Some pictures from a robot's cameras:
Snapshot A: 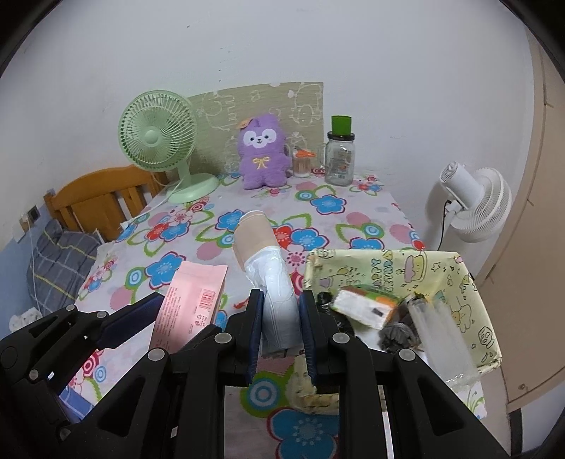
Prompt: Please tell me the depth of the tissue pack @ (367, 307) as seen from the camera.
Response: Relative to the camera, the tissue pack @ (367, 307) sits at a depth of 0.168 m.

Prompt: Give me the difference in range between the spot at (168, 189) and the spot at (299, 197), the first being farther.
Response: The depth offset of the spot at (168, 189) relative to the spot at (299, 197) is 0.081 m.

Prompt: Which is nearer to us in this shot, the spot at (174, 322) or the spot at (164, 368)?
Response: Between the spot at (174, 322) and the spot at (164, 368), the one more in the foreground is the spot at (164, 368).

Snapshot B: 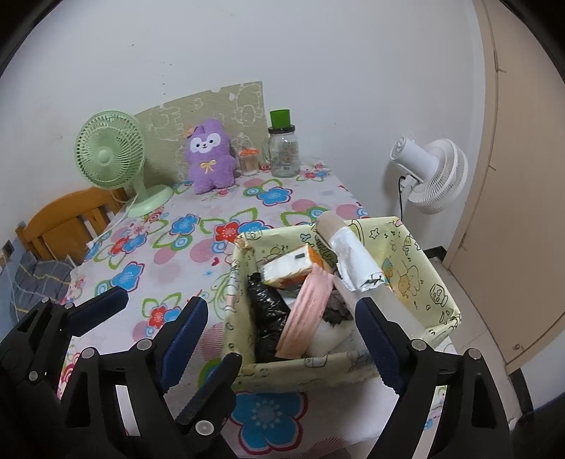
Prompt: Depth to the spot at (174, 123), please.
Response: The distance between the lens and the spot at (174, 123) is 0.553 m.

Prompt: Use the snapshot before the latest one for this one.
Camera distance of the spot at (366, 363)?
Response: By my estimate, the spot at (366, 363) is 0.061 m from the camera.

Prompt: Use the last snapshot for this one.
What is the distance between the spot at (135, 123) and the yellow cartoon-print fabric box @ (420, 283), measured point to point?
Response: A straight line from the spot at (135, 123) to the yellow cartoon-print fabric box @ (420, 283) would be 0.615 m long.

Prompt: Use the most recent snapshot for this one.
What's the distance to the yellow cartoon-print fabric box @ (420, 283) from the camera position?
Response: The camera depth at the yellow cartoon-print fabric box @ (420, 283) is 0.181 m.

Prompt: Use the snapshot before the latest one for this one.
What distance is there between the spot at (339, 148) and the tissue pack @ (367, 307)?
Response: The distance of the spot at (339, 148) from the tissue pack @ (367, 307) is about 0.445 m.

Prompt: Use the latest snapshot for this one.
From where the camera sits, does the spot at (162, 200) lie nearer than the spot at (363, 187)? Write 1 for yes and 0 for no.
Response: 1

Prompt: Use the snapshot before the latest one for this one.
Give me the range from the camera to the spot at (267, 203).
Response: The camera is separated from the spot at (267, 203) by 0.509 m.

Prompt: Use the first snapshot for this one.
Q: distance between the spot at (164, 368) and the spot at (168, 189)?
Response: The Euclidean distance from the spot at (164, 368) to the spot at (168, 189) measures 0.657 m.

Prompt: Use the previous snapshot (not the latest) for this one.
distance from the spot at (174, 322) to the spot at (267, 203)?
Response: As the crow flies, the spot at (174, 322) to the spot at (267, 203) is 0.416 m.

